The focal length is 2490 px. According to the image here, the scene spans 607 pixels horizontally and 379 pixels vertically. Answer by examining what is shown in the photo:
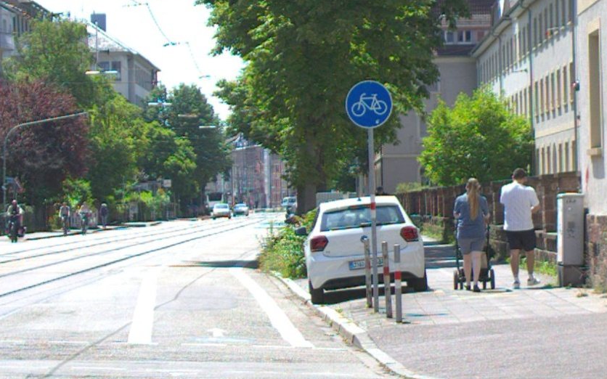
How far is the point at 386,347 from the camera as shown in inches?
1041

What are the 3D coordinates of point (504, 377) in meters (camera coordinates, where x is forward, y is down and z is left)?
(21.75, 1.64, -1.76)

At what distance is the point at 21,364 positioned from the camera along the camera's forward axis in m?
22.8

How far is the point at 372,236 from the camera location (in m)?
35.5

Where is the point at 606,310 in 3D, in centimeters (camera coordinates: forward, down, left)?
(2879, 139, -351)

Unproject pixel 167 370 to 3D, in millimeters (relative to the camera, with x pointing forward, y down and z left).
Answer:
(22338, 1615, 1225)

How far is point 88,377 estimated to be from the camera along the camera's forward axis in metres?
21.3

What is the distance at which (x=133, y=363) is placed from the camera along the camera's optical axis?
76.1ft

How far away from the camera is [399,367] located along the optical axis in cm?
2373

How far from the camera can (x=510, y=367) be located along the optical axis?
22661mm

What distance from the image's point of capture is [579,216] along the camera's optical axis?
1623 inches

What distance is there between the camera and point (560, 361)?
22.7 meters
